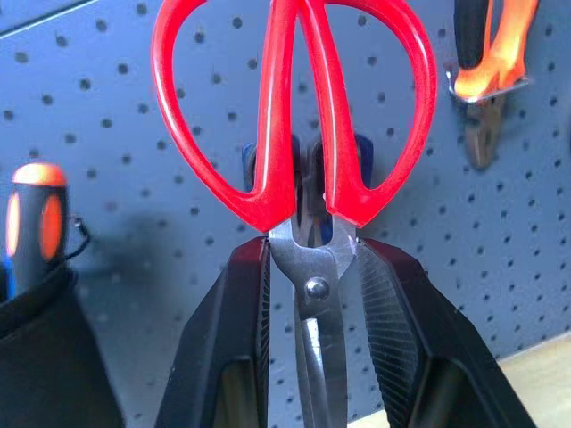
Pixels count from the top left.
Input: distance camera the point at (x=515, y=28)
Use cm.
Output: That's 19.3cm.
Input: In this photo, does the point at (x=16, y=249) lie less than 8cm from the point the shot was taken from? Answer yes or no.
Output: no
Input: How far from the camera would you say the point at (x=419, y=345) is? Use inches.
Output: The camera is 2.5in from the point at (x=419, y=345).
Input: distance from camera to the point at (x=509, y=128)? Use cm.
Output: 24.7cm.
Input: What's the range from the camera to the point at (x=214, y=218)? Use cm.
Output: 24.2cm from the camera.
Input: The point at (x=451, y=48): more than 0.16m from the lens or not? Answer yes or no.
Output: yes
